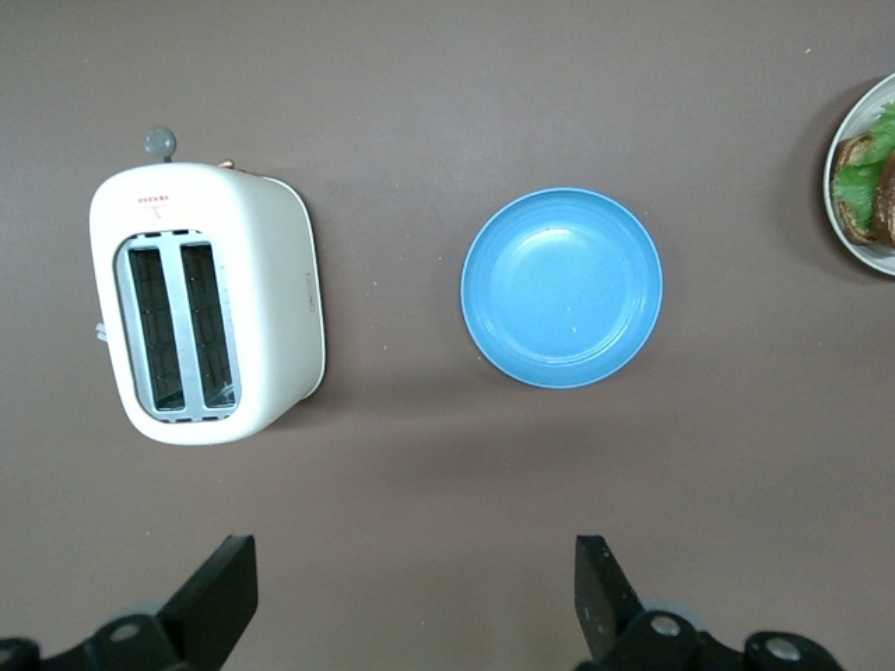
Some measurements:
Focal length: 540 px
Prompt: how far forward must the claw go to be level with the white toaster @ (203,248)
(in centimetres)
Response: Approx. 27.0 cm

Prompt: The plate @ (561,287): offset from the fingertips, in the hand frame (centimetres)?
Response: Right by 12.0 cm, up by 8.3 cm and forward by 39.4 cm

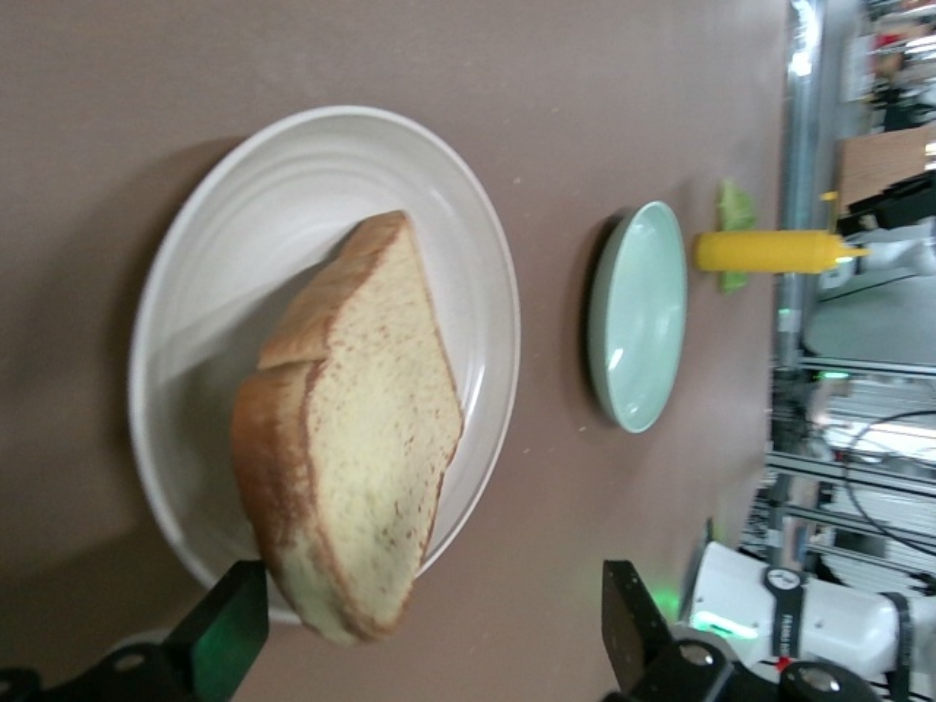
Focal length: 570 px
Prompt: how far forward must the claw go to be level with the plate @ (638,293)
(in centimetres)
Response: Approx. 37.4 cm

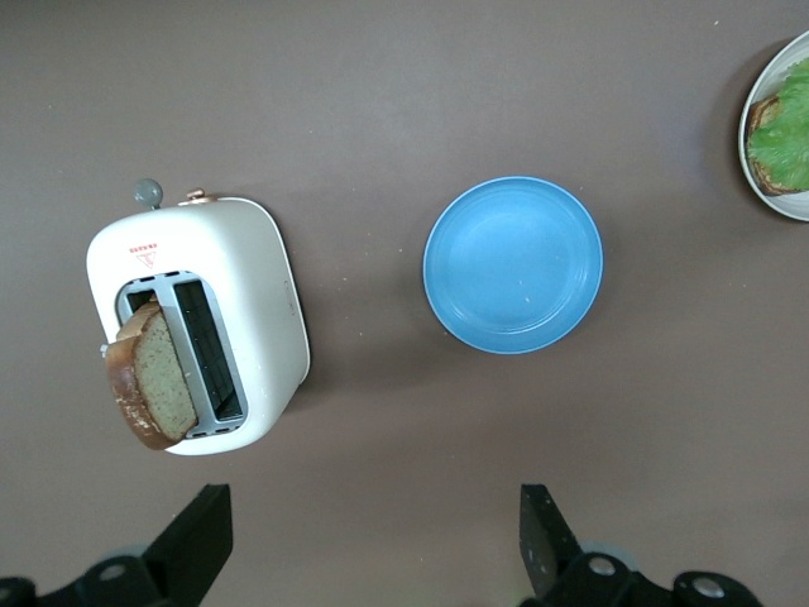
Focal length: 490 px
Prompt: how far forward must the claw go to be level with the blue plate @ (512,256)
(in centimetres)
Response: Approx. 39.6 cm

